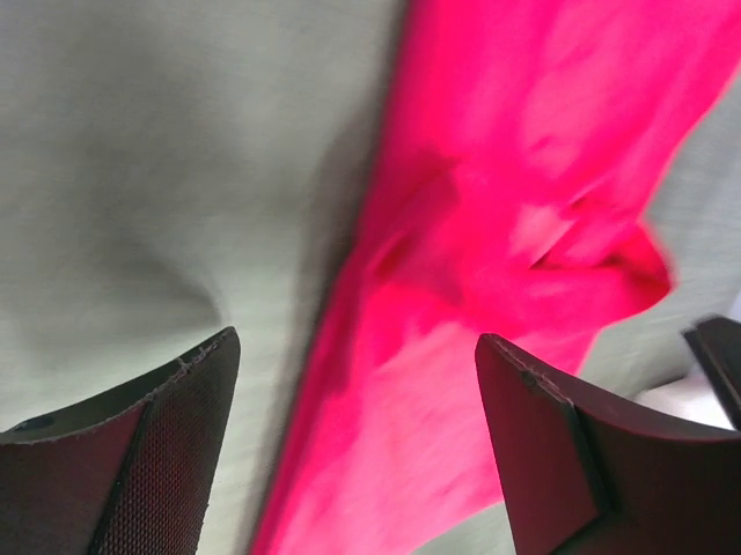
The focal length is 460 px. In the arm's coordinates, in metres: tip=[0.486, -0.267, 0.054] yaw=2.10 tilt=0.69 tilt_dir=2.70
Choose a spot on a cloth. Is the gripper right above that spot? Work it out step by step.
Cloth: at (538, 116)
Where the gripper would land: (313, 292)
Offset right in the image ≈ 0.100 m
Offset up in the image ≈ 0.058 m
Image right, in the arm's axes = (cos(yaw), sin(yaw)) = (cos(2.10), sin(2.10)) = (-0.505, 0.863)
Image up, in the arm's axes = (-sin(yaw), cos(yaw)) = (-0.863, -0.505)
Move = offset right * image right + offset up * image up = 0.100 * (-0.505, 0.863) + 0.058 * (-0.863, -0.505) = (-0.101, 0.057) m
Goal = tip + move = (0.486, -0.267) + (-0.101, 0.057) = (0.385, -0.210) m
Distance to move = sqrt((-0.101)^2 + 0.057^2) = 0.116 m
Lined up (within 0.02 m)? 0.116 >= 0.02, so no
